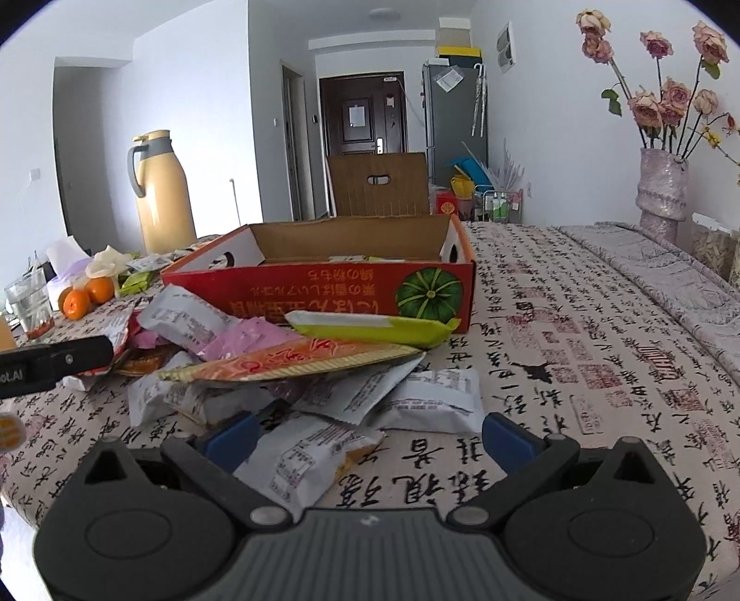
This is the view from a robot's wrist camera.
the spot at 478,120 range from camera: 2.50 meters
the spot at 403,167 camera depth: 1.21 meters
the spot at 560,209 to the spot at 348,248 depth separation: 0.83 meters
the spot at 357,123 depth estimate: 4.08 meters
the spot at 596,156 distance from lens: 0.92 meters
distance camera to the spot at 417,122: 3.97 meters
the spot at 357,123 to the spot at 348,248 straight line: 4.51 meters
